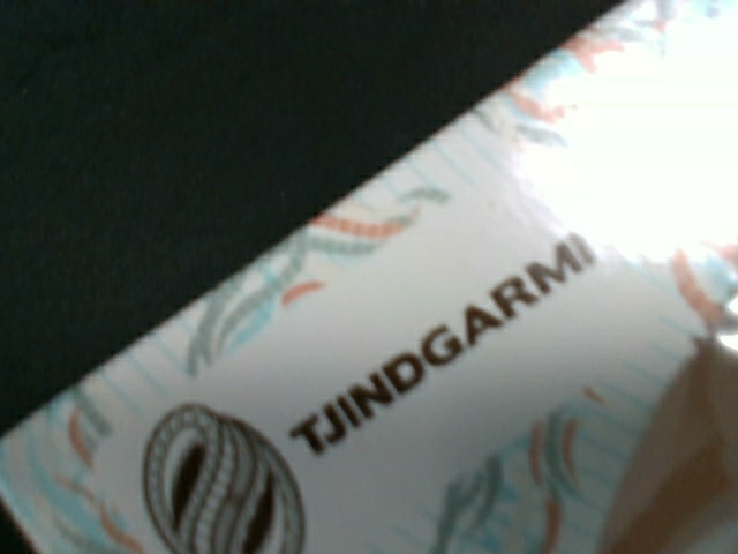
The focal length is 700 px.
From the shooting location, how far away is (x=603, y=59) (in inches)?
2.81

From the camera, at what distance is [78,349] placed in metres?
0.163

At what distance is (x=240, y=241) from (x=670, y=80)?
0.112 metres

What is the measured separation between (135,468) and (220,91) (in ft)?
0.376

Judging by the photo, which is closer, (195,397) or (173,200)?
(195,397)

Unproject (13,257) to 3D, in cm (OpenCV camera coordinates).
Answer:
(-8.2, -0.5, 16.4)

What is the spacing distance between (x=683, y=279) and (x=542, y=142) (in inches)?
0.75

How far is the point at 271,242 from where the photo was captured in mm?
164

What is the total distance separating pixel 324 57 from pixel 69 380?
95mm

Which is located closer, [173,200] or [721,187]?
[721,187]

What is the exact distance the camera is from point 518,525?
6.8 centimetres

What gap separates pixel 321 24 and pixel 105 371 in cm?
11.8

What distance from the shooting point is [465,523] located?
0.068m

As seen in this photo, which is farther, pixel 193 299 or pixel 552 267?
pixel 193 299

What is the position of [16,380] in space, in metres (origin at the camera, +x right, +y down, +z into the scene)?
(-0.081, 0.024, 0.163)

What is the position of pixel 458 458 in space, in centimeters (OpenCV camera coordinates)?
(0.9, 1.8, 6.8)

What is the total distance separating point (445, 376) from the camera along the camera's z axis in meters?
0.069

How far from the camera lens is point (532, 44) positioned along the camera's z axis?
0.540 feet

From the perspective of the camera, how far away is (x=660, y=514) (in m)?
0.068

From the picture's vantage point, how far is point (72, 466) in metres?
0.069

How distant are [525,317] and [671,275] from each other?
0.015m
